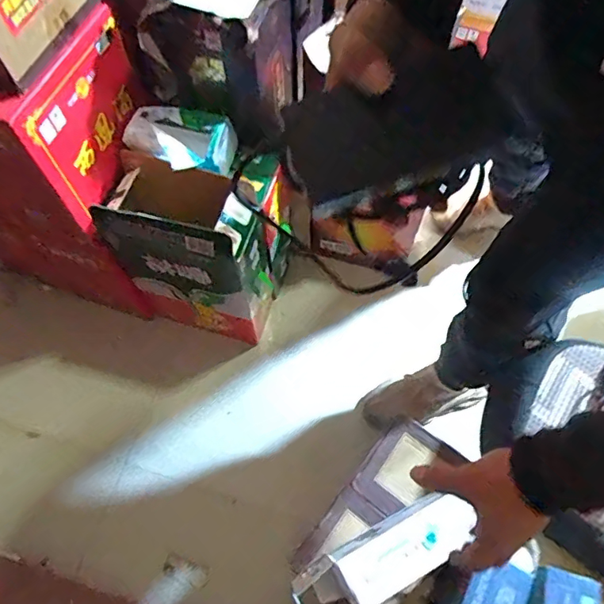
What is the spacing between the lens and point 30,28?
645mm

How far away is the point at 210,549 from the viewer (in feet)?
3.289

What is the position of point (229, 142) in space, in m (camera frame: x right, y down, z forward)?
(-0.127, -0.280, 0.861)

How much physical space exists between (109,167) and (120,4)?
255 millimetres

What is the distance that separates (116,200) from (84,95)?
0.167 meters

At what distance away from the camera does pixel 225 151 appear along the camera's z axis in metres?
0.861

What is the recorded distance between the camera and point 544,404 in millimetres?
730

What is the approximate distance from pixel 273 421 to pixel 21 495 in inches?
23.22

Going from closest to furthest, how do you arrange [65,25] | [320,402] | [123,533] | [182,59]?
[65,25] < [182,59] < [123,533] < [320,402]

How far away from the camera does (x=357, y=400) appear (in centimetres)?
113.8

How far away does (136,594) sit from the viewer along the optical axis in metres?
0.933

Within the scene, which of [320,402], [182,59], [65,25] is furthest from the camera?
[320,402]

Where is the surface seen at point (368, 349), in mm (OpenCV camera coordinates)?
(161, 113, 1180)

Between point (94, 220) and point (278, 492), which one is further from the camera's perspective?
point (278, 492)

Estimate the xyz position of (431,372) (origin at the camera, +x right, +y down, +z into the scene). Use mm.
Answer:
(287, 155, 1089)

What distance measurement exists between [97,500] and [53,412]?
289 mm

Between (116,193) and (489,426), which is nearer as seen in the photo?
(489,426)

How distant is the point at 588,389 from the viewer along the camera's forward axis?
74.4 cm

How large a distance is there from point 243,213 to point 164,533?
2.188 ft

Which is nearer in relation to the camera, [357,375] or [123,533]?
[123,533]

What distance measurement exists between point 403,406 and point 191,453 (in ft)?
1.572

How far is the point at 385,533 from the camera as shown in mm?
658

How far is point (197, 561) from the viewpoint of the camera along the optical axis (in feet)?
3.235
